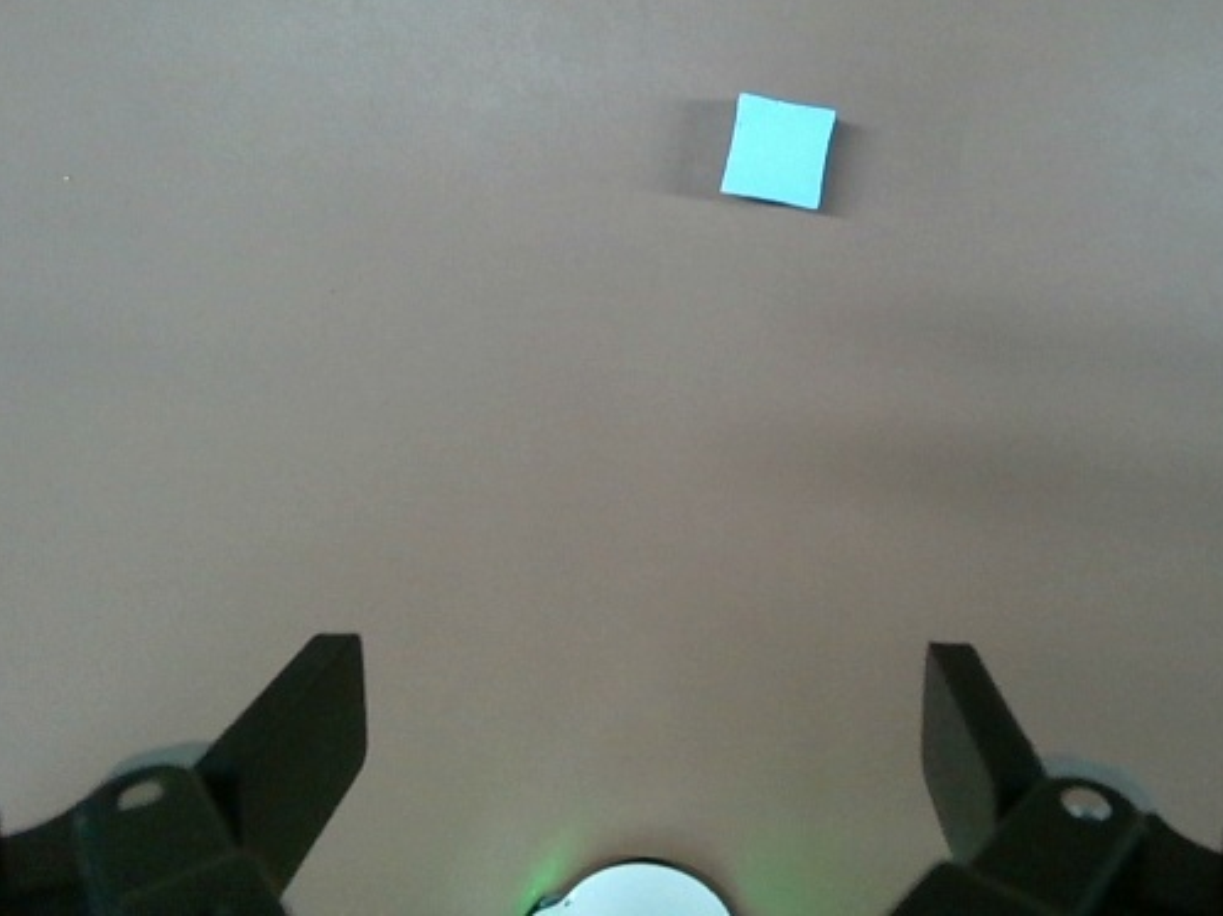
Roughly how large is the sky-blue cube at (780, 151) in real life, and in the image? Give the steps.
Actual size ≈ 5.7 cm
Edge pixels: (732, 142), (826, 160)
Apparent size = √((826 - 732)² + (160 - 142)²) = 96 px
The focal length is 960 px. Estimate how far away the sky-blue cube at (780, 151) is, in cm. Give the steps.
Distance = focal length · actual size / apparent size = 960 · 5.7 / 96 = 57.0 cm
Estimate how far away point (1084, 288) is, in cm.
63.8
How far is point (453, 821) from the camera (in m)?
0.725
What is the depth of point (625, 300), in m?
0.651
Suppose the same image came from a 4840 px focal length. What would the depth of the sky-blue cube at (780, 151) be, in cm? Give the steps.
Distance = focal length · actual size / apparent size = 4840 · 5.7 / 96 = 287.4 cm
